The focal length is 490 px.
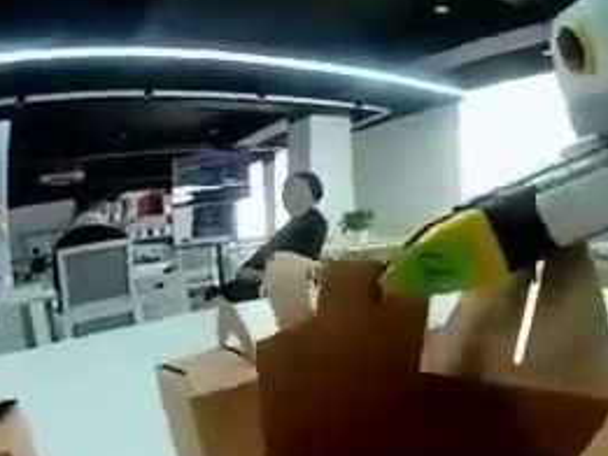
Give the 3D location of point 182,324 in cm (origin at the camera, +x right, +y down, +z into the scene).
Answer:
(-25.7, 18.3, 98.4)

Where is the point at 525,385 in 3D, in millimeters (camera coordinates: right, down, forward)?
(89, 65, 180)

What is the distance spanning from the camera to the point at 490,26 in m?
3.915

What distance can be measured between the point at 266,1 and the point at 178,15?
0.655 meters

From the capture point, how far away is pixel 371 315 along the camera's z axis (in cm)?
18.9

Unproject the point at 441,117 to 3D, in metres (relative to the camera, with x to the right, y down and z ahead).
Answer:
(1.494, -1.278, 5.384)

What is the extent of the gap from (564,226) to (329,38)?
4.303m

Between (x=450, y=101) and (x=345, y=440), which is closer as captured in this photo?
(x=345, y=440)

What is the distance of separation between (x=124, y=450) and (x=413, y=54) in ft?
15.587

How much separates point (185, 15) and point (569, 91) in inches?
144.00

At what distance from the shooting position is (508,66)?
15.232 ft

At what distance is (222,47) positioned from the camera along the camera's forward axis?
3827 millimetres

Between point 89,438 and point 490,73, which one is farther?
point 490,73

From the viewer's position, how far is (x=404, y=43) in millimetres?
4316

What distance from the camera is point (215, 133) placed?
6443 mm

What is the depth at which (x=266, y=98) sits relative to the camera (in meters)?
5.343

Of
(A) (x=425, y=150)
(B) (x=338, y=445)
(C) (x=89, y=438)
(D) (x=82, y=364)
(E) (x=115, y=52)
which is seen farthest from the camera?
(A) (x=425, y=150)

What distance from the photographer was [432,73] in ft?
16.419

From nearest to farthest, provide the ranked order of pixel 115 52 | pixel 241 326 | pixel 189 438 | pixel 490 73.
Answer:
pixel 189 438, pixel 241 326, pixel 115 52, pixel 490 73

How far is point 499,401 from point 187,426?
0.178 m

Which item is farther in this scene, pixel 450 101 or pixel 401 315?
pixel 450 101

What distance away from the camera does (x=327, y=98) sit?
5578mm

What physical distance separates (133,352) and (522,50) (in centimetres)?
467.2
